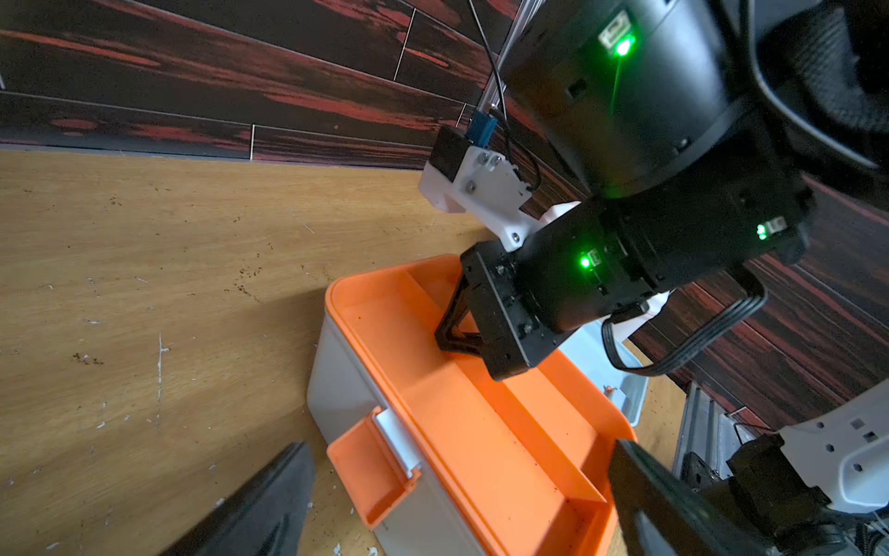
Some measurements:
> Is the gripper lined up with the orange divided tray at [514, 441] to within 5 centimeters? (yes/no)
No.
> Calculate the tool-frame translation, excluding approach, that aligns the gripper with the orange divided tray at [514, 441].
Right 4.1 centimeters / down 10.3 centimeters.
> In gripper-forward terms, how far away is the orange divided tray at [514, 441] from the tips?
Roughly 8.5 centimeters.
